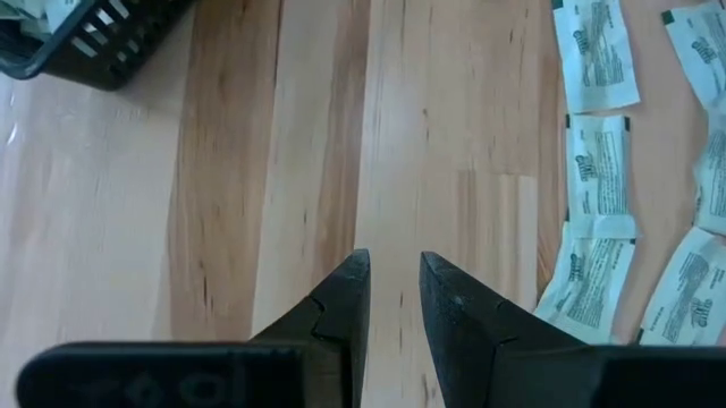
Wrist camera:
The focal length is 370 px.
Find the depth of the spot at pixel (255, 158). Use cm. 17.5 cm
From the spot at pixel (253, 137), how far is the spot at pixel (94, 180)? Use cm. 7.6 cm
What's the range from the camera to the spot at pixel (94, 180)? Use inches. 6.7 in
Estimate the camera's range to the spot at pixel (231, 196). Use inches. 6.8 in
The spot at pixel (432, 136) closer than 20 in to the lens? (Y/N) Y
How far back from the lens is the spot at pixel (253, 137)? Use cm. 17.6 cm
